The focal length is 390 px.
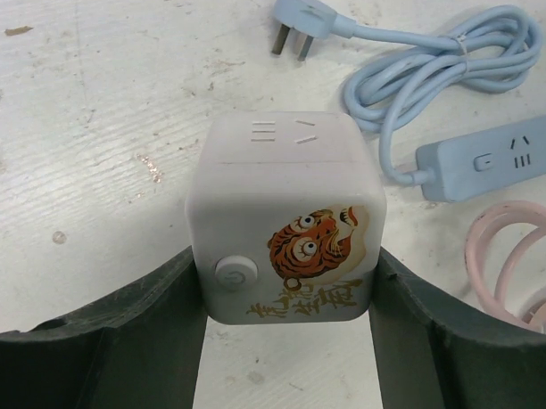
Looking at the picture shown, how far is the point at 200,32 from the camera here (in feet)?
0.767

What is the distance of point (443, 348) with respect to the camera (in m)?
0.062

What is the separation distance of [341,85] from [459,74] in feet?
0.270

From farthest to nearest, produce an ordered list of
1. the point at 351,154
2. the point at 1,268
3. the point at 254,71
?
the point at 254,71 → the point at 1,268 → the point at 351,154

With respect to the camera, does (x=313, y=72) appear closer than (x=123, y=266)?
No

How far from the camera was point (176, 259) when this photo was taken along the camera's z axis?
127 mm

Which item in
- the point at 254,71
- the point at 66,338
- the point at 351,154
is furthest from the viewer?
the point at 254,71

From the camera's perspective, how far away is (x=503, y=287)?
0.284 meters

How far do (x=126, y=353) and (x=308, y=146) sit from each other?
0.072 m

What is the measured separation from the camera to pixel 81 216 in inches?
8.68

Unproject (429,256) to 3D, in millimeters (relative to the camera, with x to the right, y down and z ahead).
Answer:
(119, 39, 284)

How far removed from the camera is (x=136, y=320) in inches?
3.29

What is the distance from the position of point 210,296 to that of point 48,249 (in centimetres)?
13.9

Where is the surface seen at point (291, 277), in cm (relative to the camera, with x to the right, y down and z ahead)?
(0.6, 2.2, 11.5)

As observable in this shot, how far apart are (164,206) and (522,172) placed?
25.2cm

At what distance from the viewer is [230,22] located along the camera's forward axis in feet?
0.781

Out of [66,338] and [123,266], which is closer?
[66,338]

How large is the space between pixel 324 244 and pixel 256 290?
1.03 inches

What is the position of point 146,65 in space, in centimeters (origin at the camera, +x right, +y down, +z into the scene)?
(-7.2, -8.0, 22.7)

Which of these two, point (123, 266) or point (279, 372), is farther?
point (279, 372)

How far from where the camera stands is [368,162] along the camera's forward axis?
4.42 inches

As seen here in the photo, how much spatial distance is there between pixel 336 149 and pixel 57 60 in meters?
0.177

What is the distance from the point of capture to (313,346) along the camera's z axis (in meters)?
0.261
